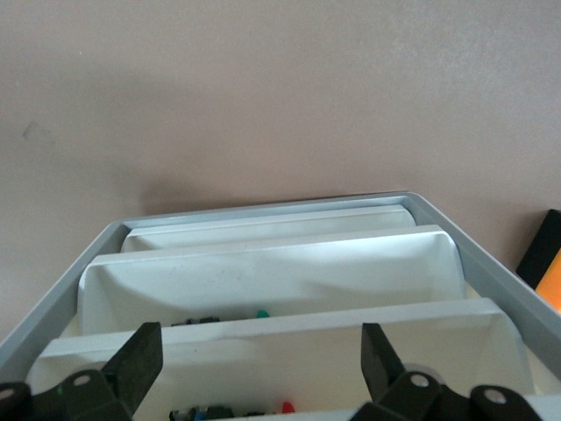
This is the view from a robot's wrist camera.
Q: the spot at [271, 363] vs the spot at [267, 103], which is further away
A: Comparing how far the spot at [271, 363] and the spot at [267, 103] are from the camera, the farther is the spot at [267, 103].
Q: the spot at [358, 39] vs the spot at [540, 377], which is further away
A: Comparing how far the spot at [358, 39] and the spot at [540, 377] are from the camera, the farther is the spot at [358, 39].
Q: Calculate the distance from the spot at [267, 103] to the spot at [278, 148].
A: The real-world distance between the spot at [267, 103] and the spot at [278, 148] is approximately 1.5 inches.
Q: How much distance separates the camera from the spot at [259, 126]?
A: In camera coordinates, the spot at [259, 126] has a depth of 11.5 inches.
